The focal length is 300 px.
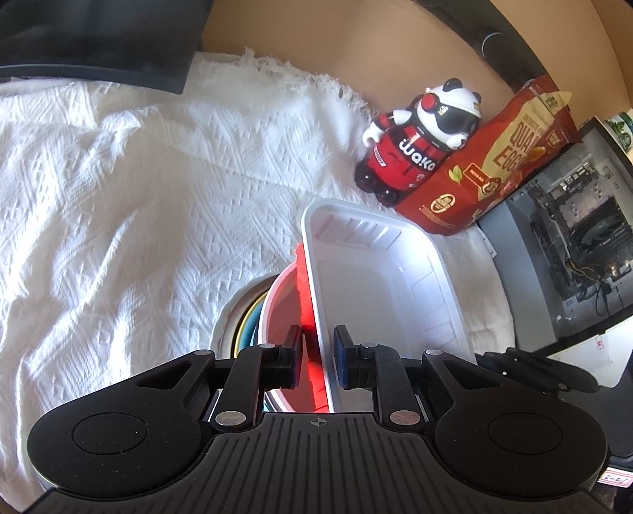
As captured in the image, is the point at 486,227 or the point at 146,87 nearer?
the point at 146,87

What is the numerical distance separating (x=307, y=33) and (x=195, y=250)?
0.334 meters

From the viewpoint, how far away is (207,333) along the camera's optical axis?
26.2 cm

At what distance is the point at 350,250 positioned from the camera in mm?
208

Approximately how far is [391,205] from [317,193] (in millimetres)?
151

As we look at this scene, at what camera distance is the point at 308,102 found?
15.46 inches

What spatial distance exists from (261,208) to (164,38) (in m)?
0.238

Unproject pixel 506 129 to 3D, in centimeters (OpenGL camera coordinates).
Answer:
(25.9, 18.2, -32.0)

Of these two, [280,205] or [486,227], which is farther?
[486,227]

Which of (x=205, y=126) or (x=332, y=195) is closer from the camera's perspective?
(x=205, y=126)

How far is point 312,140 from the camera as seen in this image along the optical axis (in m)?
0.409

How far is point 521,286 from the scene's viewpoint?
19.29 inches

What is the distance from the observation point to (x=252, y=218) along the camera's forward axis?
0.347 m

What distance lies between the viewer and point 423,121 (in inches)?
14.11

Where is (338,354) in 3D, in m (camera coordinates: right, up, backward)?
(0.008, -0.037, -0.113)

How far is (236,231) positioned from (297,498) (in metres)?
0.311

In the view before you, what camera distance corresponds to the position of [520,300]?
0.486m
